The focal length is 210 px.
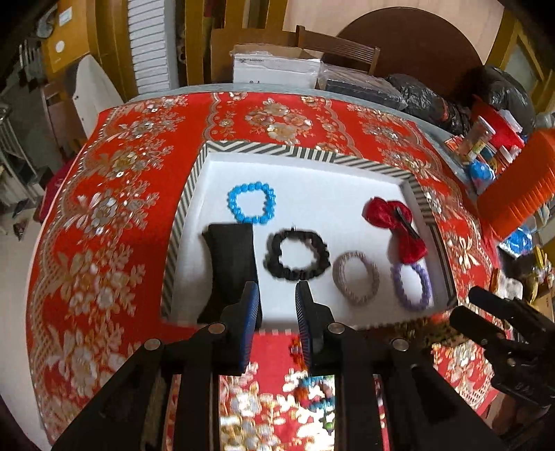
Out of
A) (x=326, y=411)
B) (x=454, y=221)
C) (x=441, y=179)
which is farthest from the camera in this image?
(x=441, y=179)

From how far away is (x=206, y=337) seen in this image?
0.073m

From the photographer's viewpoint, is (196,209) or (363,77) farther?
(363,77)

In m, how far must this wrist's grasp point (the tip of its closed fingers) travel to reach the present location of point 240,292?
0.056

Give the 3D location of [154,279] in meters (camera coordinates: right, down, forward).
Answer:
(-0.132, 0.049, 0.196)

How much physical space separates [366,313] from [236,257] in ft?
0.493

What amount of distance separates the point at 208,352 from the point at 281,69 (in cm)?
66.8

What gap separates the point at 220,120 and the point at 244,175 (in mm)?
161

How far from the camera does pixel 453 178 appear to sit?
1.249ft

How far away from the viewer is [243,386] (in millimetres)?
159

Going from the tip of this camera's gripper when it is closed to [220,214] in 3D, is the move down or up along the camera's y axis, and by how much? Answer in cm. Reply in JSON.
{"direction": "up", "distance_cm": 5.7}

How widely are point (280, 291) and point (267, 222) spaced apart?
81 millimetres

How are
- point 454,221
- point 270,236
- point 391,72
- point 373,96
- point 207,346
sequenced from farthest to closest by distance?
point 391,72 > point 373,96 > point 454,221 > point 270,236 > point 207,346

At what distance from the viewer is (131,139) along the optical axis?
30.4 cm

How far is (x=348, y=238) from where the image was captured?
0.825 feet

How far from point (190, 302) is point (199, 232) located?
3.09 inches

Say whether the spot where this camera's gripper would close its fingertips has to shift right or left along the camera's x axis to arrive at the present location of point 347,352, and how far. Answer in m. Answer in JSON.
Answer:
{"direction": "right", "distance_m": 0.024}

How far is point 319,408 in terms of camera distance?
0.500ft

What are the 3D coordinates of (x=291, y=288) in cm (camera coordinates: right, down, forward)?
(1.4, 5.6, 21.2)

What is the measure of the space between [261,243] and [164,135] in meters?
0.274

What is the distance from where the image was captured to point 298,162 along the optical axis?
0.960 ft

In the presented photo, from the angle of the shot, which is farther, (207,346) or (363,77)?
(363,77)

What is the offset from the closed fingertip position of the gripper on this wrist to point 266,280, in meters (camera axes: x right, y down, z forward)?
(-0.012, 0.013, 0.082)

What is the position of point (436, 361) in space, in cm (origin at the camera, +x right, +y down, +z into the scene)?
(20.6, 16.7, 18.1)

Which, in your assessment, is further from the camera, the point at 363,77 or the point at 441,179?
the point at 363,77

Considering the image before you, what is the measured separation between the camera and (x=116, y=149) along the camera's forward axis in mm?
289

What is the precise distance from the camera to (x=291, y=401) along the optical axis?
15.6cm
